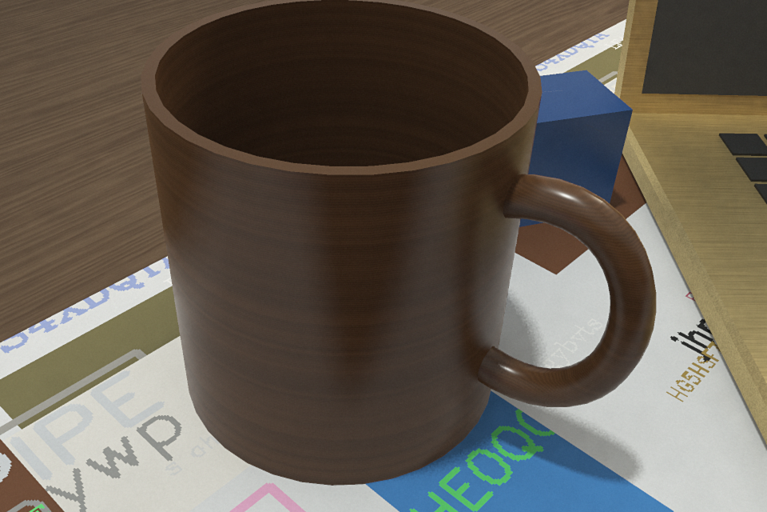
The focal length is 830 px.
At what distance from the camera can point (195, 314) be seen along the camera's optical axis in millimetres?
196

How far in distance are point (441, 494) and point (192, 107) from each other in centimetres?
11.8

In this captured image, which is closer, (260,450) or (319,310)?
(319,310)

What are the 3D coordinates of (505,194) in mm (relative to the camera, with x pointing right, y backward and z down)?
(26, -179, -13)

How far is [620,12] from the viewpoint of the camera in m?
2.524

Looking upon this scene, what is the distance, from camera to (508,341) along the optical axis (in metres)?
0.257

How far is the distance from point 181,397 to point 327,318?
7.8cm

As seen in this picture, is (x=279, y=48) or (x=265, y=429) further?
(x=279, y=48)

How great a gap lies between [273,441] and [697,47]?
0.246 m

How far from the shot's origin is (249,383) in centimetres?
19.6

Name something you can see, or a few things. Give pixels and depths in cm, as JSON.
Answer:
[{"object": "mug", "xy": [363, 262], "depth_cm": 16.8}]

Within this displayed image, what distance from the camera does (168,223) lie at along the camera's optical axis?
0.188 metres

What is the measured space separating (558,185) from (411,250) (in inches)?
1.39

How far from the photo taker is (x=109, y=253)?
1.506m

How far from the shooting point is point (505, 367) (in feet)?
0.691

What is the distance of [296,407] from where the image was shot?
195mm

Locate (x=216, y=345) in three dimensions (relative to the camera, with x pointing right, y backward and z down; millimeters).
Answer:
(-40, -196, 21)
